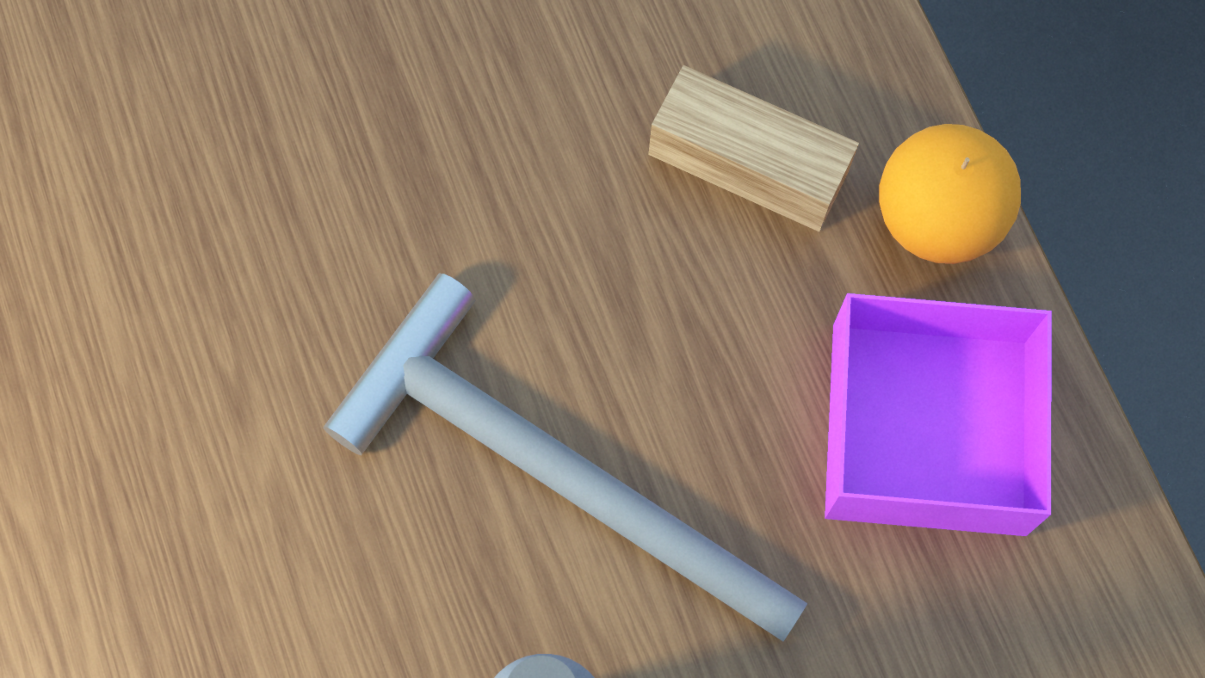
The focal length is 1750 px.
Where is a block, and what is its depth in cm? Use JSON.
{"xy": [751, 148], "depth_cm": 100.8}
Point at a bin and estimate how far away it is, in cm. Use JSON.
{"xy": [940, 416], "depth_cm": 99.8}
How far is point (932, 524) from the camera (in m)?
0.972
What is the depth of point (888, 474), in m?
0.986
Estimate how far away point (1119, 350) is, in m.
1.879
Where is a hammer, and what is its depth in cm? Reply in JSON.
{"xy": [542, 457], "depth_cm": 96.2}
